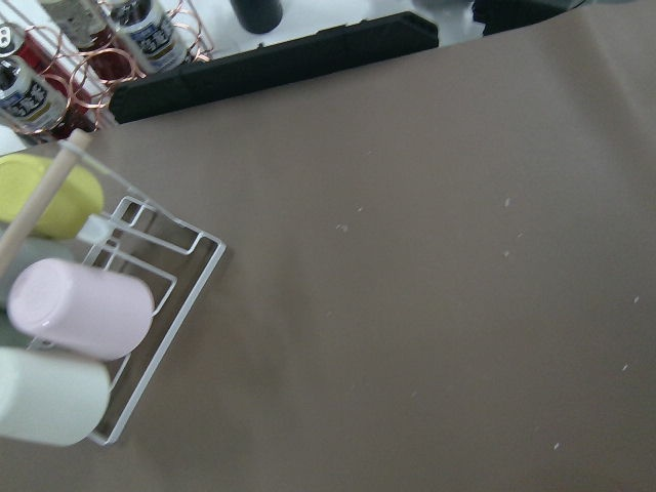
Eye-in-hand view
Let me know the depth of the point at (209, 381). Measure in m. about 0.518m
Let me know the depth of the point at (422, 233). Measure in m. about 0.538m
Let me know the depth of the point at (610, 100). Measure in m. about 0.551m
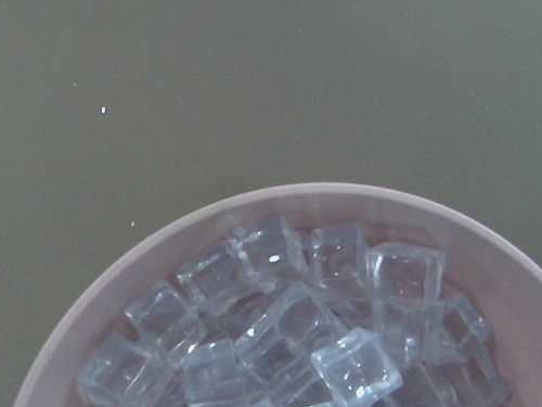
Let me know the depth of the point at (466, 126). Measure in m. about 0.269m
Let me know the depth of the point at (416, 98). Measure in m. about 0.268m
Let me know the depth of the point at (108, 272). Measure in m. about 0.152m
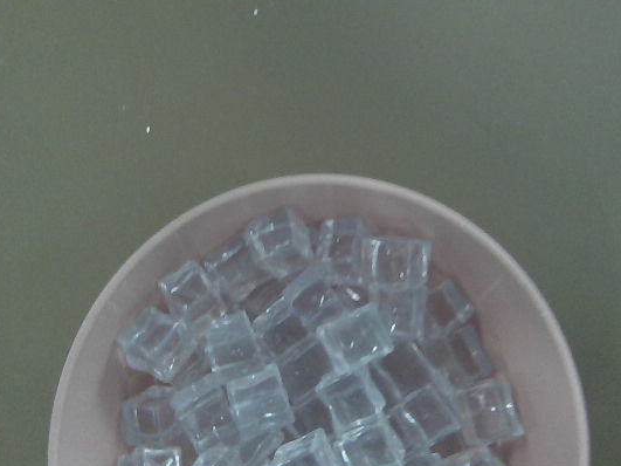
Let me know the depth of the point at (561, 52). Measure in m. about 0.326m
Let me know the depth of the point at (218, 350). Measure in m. about 0.239m
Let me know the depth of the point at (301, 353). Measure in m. about 0.240m
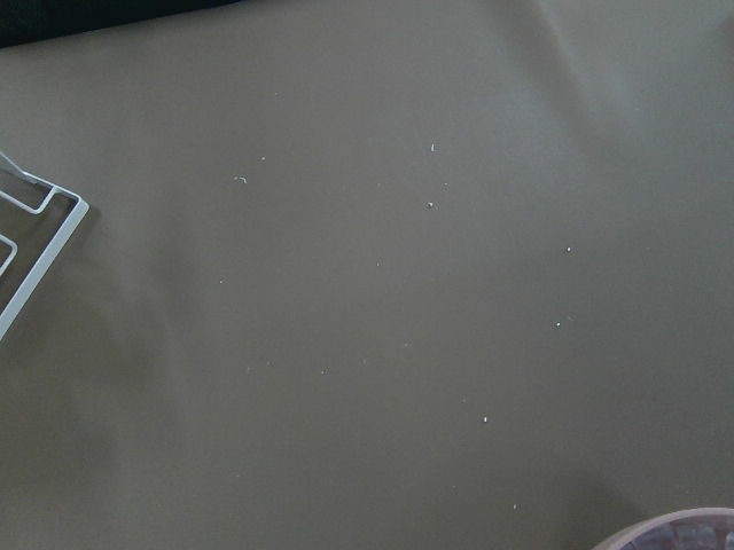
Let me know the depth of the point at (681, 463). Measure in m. about 0.378m
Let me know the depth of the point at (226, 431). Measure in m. about 0.378m
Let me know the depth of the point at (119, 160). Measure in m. about 0.449m
